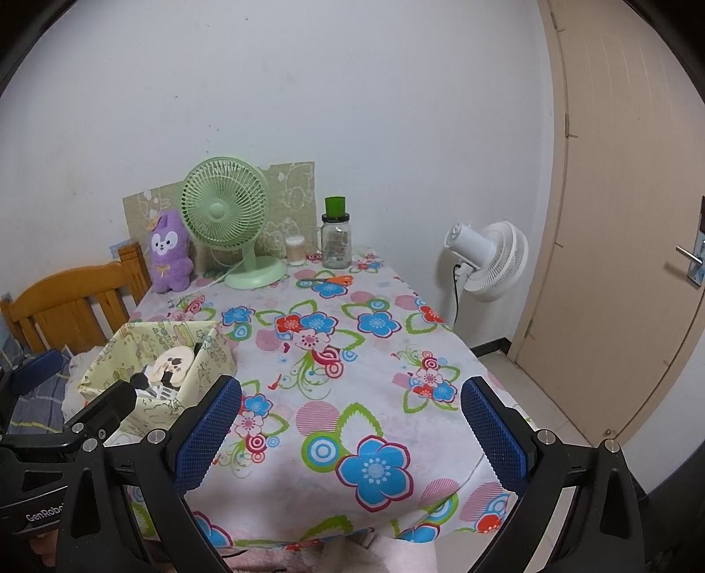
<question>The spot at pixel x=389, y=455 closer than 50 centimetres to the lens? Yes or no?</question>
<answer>yes</answer>
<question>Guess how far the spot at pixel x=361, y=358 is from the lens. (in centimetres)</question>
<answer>42.5 centimetres</answer>
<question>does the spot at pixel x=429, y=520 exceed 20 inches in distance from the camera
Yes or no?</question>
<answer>no</answer>
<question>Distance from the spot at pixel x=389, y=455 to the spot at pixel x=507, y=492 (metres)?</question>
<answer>0.155 metres</answer>
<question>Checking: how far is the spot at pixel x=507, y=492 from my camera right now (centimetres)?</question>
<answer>21.5 centimetres</answer>
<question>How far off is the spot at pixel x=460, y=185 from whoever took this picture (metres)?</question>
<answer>0.842 metres</answer>
